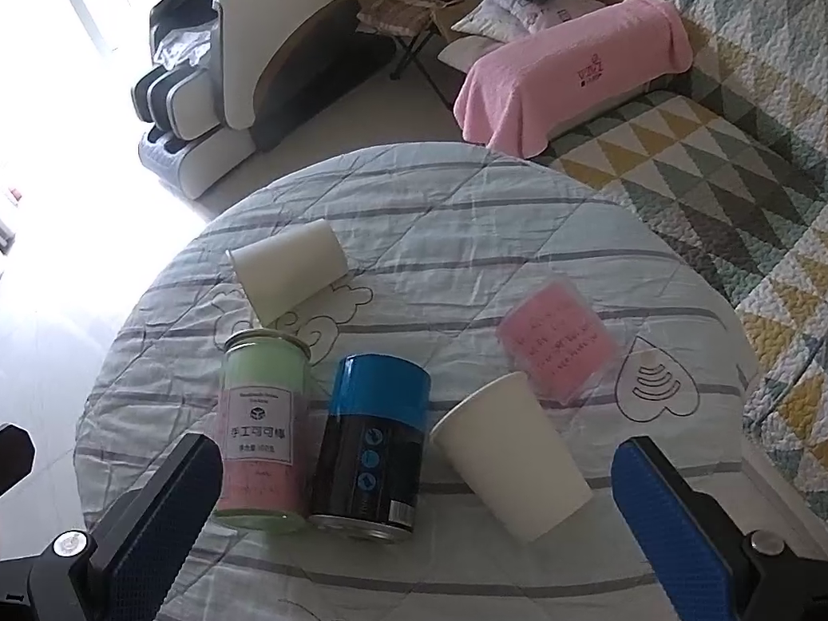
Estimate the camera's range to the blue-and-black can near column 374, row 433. About 11.2 inches.
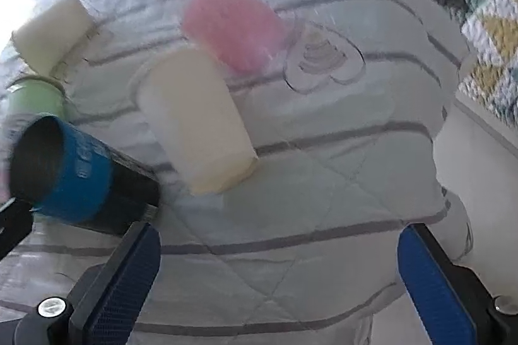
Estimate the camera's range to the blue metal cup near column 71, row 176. About 8.2 inches.
